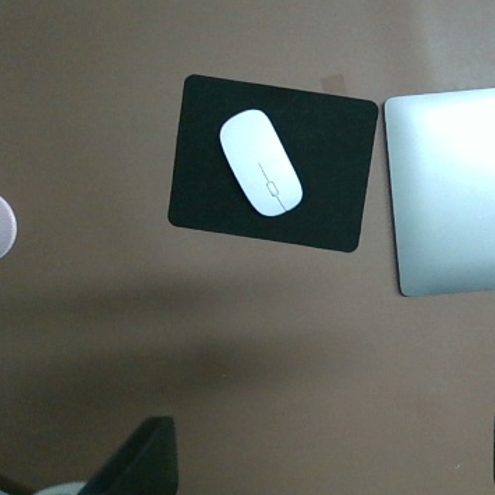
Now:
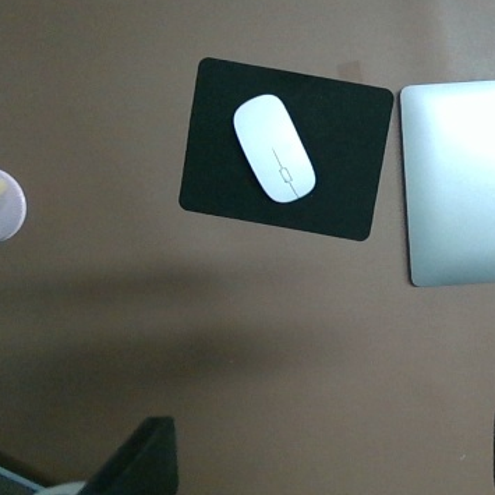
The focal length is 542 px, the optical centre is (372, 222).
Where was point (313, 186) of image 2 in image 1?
[300, 199]
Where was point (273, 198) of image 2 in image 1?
[262, 212]
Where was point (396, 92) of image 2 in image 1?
[380, 104]
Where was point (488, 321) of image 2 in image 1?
[479, 329]
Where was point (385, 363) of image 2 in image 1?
[377, 373]
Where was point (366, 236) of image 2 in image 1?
[354, 247]
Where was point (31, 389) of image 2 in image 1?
[25, 409]
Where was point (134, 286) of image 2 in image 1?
[125, 303]
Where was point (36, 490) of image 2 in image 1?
out of view
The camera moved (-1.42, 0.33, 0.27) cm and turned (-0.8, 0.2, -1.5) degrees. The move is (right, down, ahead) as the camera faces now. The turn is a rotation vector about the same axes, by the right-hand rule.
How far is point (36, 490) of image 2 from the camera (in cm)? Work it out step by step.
Match in image 1: out of view, so can't triangulate
Depth ≈ 56.9 cm
